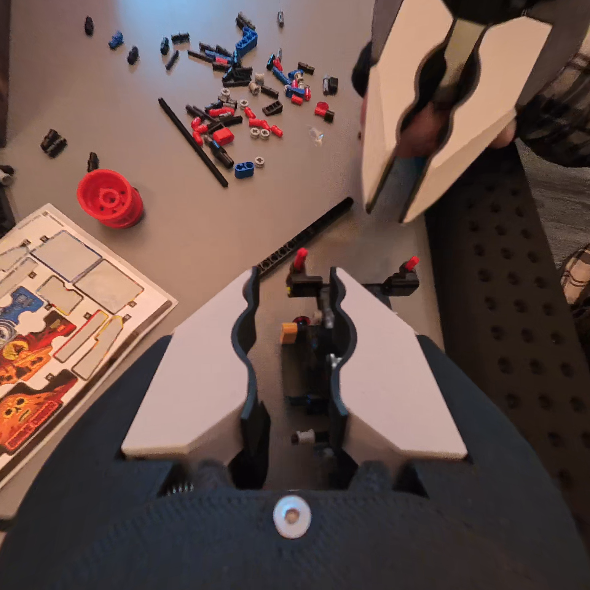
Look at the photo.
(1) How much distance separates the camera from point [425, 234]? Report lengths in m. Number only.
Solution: 0.253
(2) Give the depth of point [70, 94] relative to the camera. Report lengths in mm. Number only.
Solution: 238
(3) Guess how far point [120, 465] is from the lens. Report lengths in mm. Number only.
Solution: 59
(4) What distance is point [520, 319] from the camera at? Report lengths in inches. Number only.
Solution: 8.3
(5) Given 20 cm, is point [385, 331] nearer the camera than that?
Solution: yes
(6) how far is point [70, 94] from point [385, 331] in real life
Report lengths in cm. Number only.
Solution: 29.3
